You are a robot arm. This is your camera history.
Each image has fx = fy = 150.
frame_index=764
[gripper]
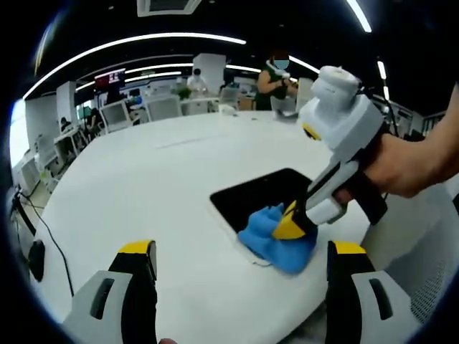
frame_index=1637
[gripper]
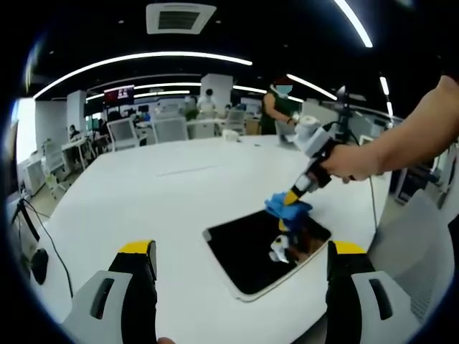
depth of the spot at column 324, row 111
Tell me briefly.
Approximately 127.6 cm.
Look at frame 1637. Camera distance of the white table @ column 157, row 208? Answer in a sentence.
The camera is 33.3 cm from the white table @ column 157, row 208.
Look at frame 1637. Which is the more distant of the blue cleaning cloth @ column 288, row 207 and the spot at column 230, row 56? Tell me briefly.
The spot at column 230, row 56.
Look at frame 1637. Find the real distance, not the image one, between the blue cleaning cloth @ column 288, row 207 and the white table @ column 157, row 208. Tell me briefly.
roughly 31.0 cm
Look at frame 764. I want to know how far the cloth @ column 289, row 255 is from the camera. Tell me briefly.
About 15.8 cm from the camera.
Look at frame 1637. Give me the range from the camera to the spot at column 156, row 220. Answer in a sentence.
I'd estimate 29.0 cm.
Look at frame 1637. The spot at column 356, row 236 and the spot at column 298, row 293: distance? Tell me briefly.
Somewhere around 20.6 cm.
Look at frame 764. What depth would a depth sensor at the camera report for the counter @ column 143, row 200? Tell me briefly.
Depth: 25.4 cm.
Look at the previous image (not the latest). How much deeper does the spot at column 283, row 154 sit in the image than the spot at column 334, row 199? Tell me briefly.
About 35.6 cm.
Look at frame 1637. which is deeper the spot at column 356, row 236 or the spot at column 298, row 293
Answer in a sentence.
The spot at column 356, row 236 is the more distant one.
